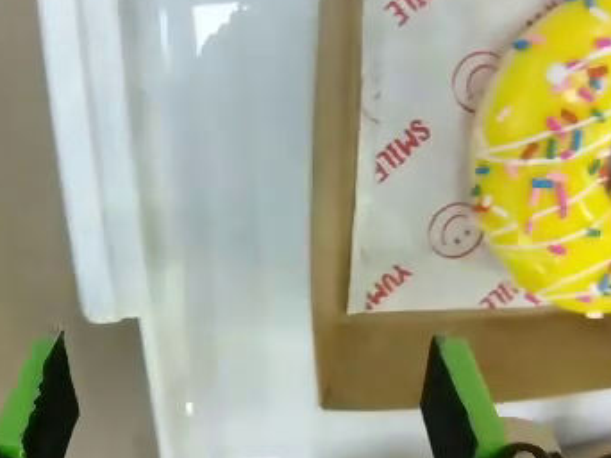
How far is the surface at <495, 113> from the surface at <463, 254>, in centimeters? Round it. Spell it out. Answer: five centimetres
The surface at <426, 412> and the surface at <429, 457>: which one is nearer to the camera? Answer: the surface at <426, 412>
Say which is nearer to the lens: the surface at <495, 113> or the surface at <225, 271>. Answer: the surface at <495, 113>
Distance of the surface at <426, 412> relative to the surface at <524, 20>, in centimeters? Round it. Spell it out. Answer: eleven centimetres
What's the camera's distance to the surface at <463, 254>, in centimeters? Round it. Spell it out. Answer: twenty centimetres
From where this photo was taken, how far away is the surface at <524, 20>, in centimeters? Round it. Spell it out. Answer: seventeen centimetres
How much distance separates the camera from the surface at <131, 34>, in centimeters? Round it. Spell it out. Answer: fifteen centimetres
